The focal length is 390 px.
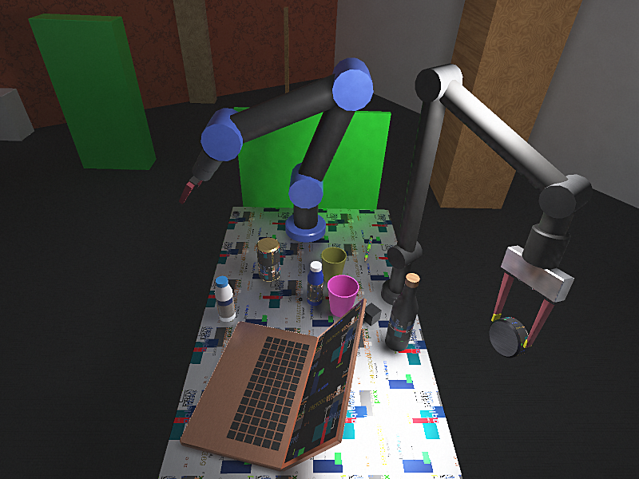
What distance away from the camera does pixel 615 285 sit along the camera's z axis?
2.151m

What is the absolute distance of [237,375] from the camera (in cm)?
91.7

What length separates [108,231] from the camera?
2.356 m

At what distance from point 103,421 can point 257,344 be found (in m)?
0.906

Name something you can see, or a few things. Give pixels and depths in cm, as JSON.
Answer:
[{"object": "bottle", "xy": [403, 315], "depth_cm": 91.8}, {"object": "cup", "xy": [333, 257], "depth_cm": 119.0}, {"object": "can", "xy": [508, 337], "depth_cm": 85.5}]

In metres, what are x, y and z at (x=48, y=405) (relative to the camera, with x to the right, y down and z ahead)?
(-1.038, 0.634, 1.505)

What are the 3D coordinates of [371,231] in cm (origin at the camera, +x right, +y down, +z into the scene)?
(18.3, -3.0, 139.8)

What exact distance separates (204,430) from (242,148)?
1.121 metres

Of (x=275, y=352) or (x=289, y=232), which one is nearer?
(x=275, y=352)

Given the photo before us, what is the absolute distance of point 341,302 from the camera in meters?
1.034

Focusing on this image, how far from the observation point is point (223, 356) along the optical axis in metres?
0.956

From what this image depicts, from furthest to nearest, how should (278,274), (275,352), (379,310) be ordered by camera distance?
1. (278,274)
2. (379,310)
3. (275,352)

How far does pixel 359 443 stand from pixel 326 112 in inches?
32.82

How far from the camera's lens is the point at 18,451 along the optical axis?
1371 mm

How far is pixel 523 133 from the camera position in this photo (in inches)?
93.27

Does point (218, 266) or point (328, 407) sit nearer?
point (328, 407)

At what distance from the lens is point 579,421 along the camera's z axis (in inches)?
60.44

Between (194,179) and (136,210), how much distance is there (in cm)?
156.4
